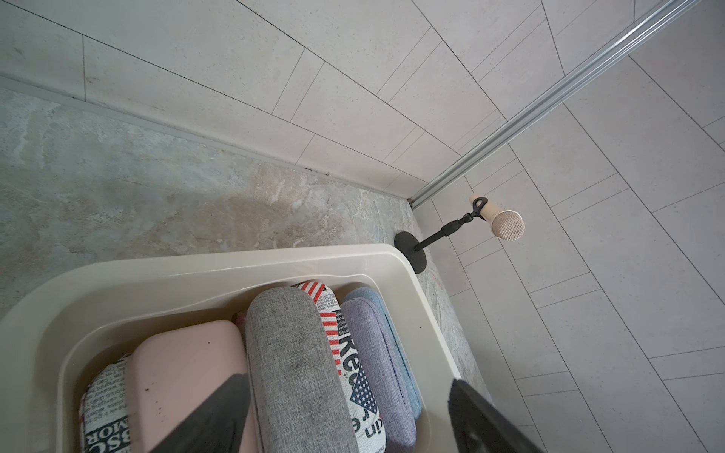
Camera-wise, the spot at (450, 281) or the spot at (104, 251), which is closer? Answer: the spot at (104, 251)
Is the spot at (121, 325) nearer the camera than the spot at (609, 243), or is it the reverse? Answer: the spot at (121, 325)
Which is the more distant of the spot at (452, 322) and the spot at (113, 320)? Answer: the spot at (452, 322)
distance camera the spot at (561, 99) Answer: 60.5cm
Using depth, how far is the spot at (452, 322) from the spot at (104, 251)? Answer: 66.3cm
